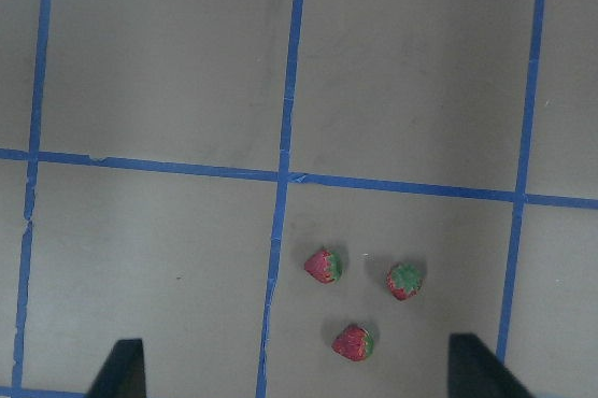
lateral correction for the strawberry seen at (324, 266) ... 5 cm right
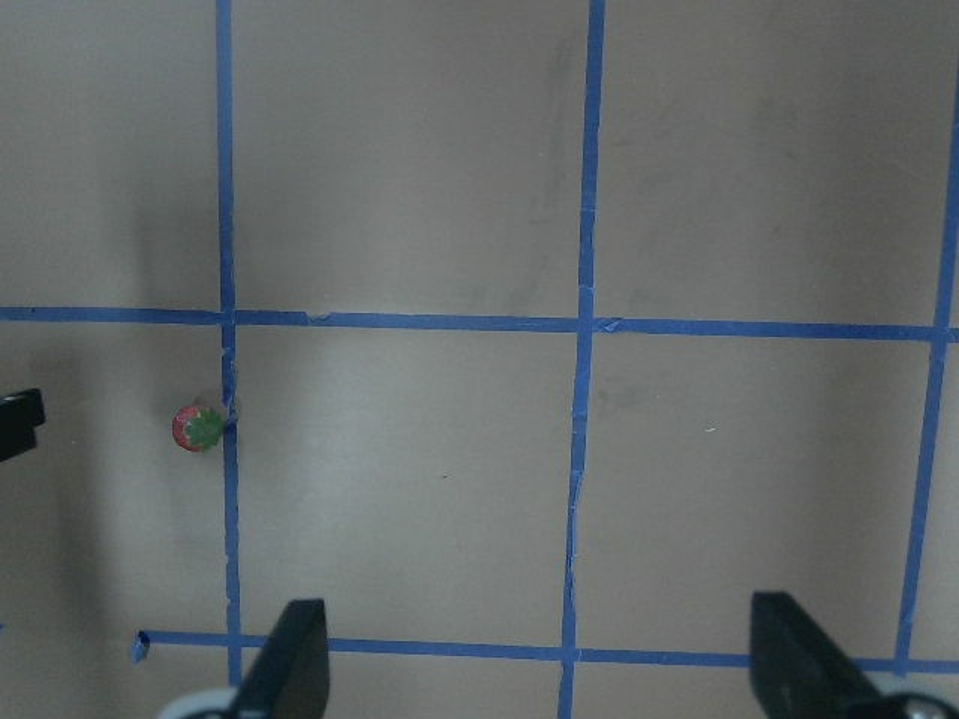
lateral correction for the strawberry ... 20 cm left
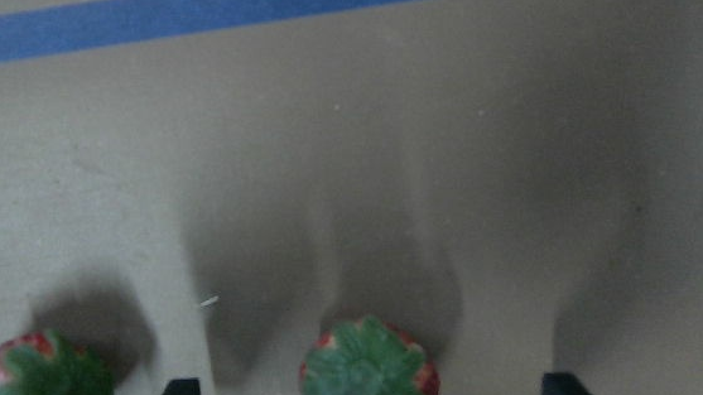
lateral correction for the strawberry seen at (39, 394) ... 7 cm left
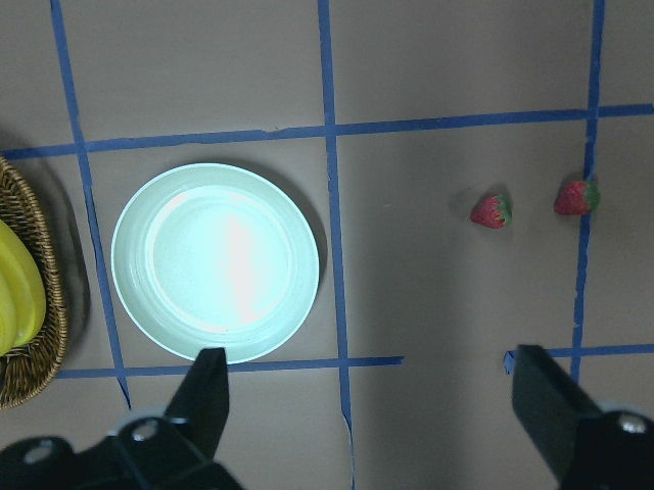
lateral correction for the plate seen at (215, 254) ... 13 cm left
